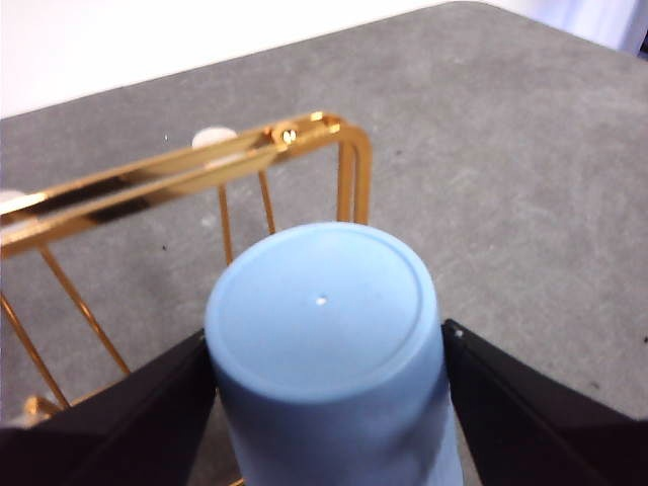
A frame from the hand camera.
Q: If I'm looking through this camera, how far away is the surface at (500,174)? (Unit: cm) No need to be exact.
A: 41 centimetres.
Q: what is distance of the surface at (430,171) to the camera
(Unit: cm) No need to be exact.
A: 41 centimetres.
Q: In this picture, how far from the camera is the surface at (109,215)? (Unit: cm) No need to be exact.
A: 11 centimetres.
Q: Distance of the surface at (327,229) from the lens? (Unit: cm) No need to be exact.
A: 12 centimetres.
Q: i need the depth for the surface at (163,79)
(Unit: cm) No need to be exact.
A: 55 centimetres.
